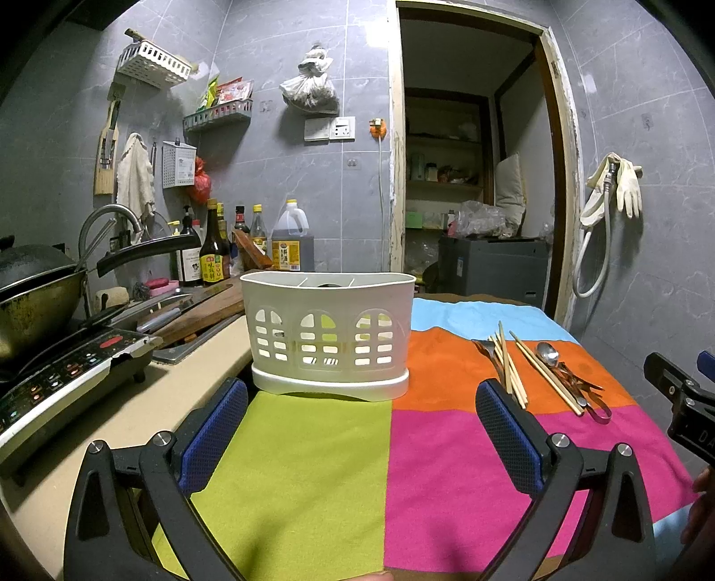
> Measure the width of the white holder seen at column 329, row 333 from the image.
about 17.4 cm
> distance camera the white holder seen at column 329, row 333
about 26.4 cm
